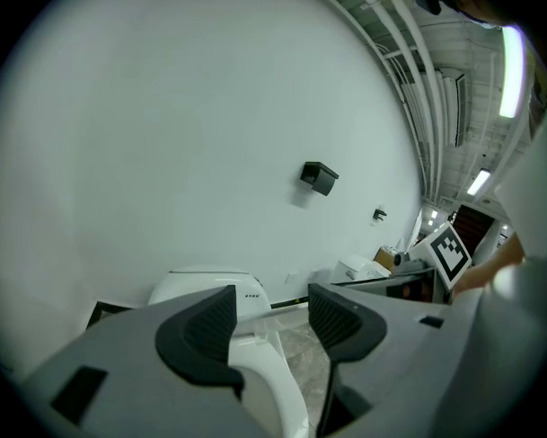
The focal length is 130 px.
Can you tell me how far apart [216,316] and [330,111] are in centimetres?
94.4

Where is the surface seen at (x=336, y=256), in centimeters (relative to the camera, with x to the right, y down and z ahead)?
(58.4, 35.0, 116.6)

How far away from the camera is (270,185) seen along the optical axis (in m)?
0.63

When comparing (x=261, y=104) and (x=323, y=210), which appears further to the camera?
(x=323, y=210)

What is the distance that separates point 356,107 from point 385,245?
7.406 ft

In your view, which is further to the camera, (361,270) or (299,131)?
(361,270)

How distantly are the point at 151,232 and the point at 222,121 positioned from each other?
1.743ft

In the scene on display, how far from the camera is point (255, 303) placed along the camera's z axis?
41.0 centimetres

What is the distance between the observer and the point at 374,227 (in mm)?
1391

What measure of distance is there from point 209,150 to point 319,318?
577 millimetres

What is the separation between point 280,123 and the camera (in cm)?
54.2

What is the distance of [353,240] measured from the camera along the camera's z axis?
122.1 cm

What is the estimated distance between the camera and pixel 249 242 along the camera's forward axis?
68.6 centimetres

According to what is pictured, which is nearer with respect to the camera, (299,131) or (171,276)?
(171,276)

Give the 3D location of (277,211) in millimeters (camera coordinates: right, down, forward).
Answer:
(19, -38, 698)

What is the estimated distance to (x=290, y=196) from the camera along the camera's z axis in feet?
2.31

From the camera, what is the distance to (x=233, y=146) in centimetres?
49.4

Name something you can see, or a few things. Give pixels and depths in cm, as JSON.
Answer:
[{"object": "black box", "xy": [319, 178], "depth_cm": 61.7}]
